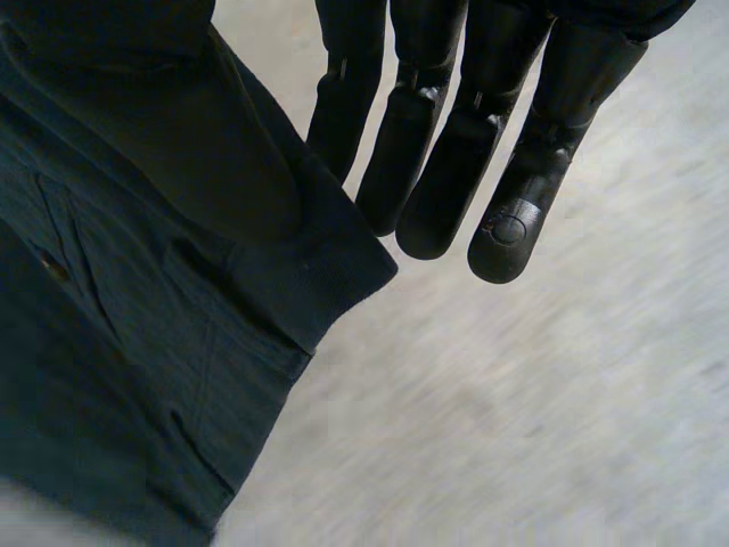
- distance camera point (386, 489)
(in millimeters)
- 480 mm.
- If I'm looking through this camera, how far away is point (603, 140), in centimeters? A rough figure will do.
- 63 cm or so.
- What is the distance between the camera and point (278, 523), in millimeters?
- Looks like 469 mm.
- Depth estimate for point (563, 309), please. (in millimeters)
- It's about 542 mm away.
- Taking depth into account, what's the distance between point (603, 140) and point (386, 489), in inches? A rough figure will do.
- Around 21 in, point to point.
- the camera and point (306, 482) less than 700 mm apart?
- Yes
